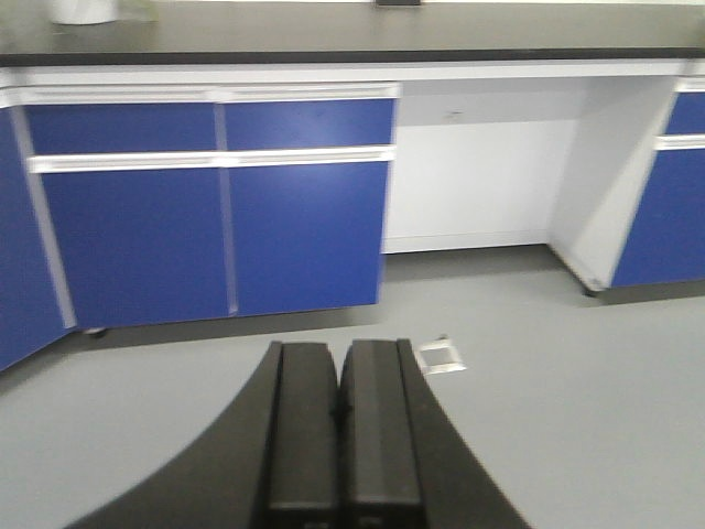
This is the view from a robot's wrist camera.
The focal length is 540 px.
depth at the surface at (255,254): 1.33 m
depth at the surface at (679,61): 1.24 m
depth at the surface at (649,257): 1.54 m
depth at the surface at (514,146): 1.69 m
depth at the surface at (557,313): 1.61 m
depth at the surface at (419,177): 1.70 m
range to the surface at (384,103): 1.19 m
